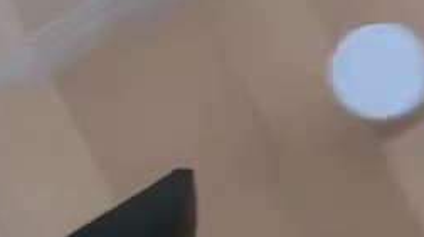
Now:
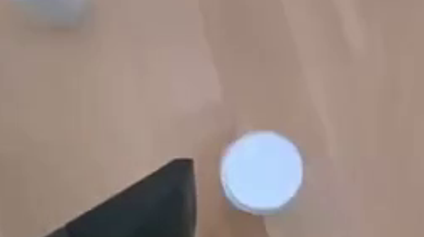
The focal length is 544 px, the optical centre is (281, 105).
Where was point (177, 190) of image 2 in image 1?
on the gripper
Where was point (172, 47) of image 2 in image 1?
out of view
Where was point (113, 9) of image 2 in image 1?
out of view
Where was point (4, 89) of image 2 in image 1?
out of view
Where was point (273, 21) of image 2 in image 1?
out of view
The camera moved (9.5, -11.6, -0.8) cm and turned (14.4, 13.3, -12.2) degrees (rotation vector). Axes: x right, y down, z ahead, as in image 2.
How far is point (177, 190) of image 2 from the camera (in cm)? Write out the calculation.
In image 1: it moves with the camera, so can't triangulate
Depth by eye ≈ 9.1 cm
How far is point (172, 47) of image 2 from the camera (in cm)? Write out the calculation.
In image 1: out of view, so can't triangulate
Depth by eye ≈ 33.5 cm
